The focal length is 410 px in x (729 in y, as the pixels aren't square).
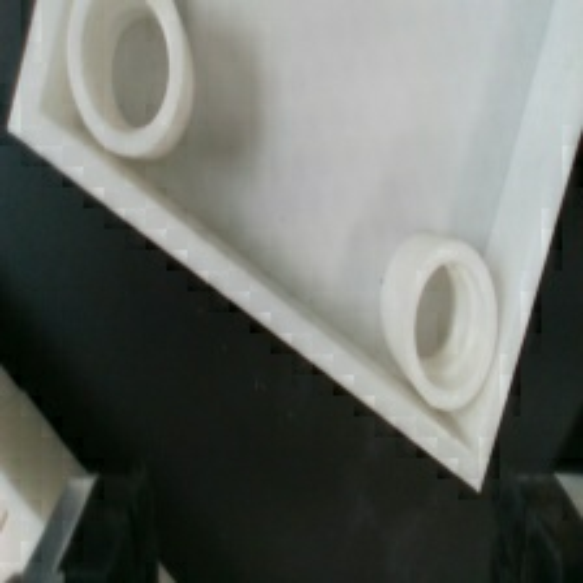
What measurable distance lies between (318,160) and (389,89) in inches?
1.23

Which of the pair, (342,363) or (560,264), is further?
(560,264)

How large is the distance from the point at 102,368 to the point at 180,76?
70 millimetres

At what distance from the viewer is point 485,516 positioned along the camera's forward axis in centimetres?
17.7

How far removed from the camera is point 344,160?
0.158m

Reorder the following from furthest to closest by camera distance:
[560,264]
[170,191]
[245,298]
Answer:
1. [560,264]
2. [170,191]
3. [245,298]

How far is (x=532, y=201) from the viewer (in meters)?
0.149

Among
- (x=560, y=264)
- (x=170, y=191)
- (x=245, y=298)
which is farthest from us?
(x=560, y=264)

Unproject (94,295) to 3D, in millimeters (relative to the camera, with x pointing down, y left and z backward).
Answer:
(2, 73, -151)

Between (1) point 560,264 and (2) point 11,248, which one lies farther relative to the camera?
(1) point 560,264

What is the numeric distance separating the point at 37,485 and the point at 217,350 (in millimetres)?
63

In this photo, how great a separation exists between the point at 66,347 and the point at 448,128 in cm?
15.2

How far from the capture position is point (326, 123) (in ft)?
0.514

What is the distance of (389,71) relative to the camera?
0.519ft

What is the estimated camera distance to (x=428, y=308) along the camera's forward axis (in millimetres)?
164

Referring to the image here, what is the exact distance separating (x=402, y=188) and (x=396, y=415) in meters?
0.052

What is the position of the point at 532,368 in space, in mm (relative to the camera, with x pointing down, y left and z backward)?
(19, -100, -175)

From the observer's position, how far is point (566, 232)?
6.75 inches

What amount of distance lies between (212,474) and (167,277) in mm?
47

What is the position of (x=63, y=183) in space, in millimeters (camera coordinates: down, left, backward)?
(-21, 82, -146)

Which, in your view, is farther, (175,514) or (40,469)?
(175,514)

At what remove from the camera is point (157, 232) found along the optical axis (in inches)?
5.00

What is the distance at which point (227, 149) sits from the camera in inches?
6.01
